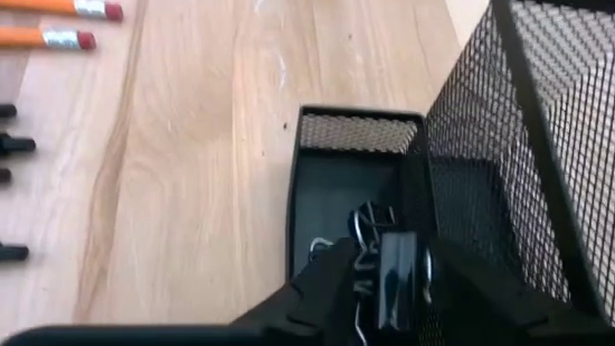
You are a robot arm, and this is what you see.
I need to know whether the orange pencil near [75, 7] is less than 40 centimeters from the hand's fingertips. yes
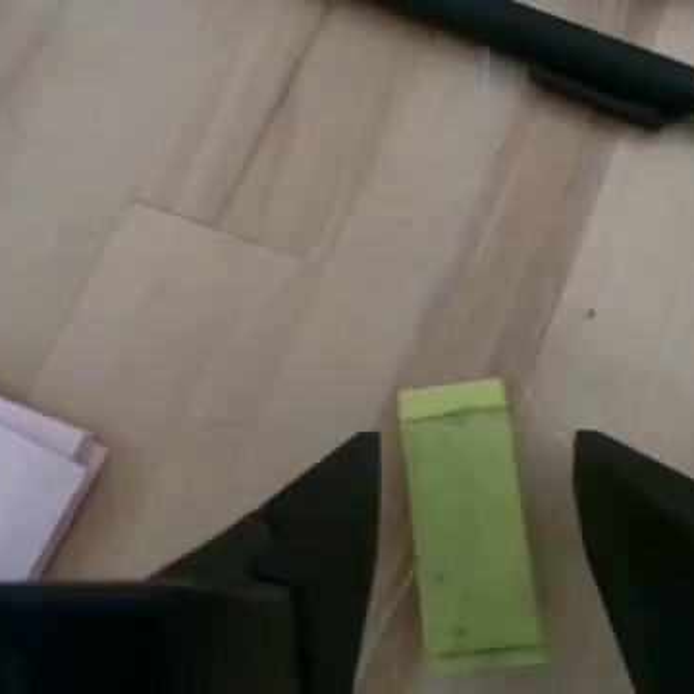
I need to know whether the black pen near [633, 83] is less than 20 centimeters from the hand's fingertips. yes
